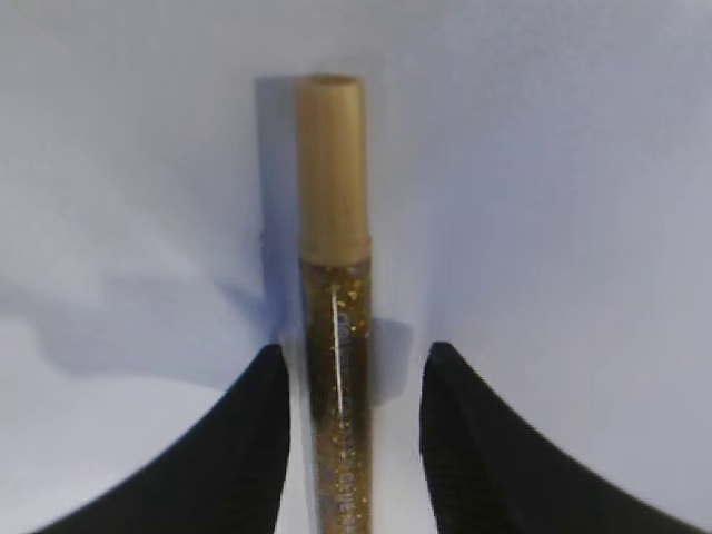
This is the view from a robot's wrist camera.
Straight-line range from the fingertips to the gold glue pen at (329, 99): 59 mm.
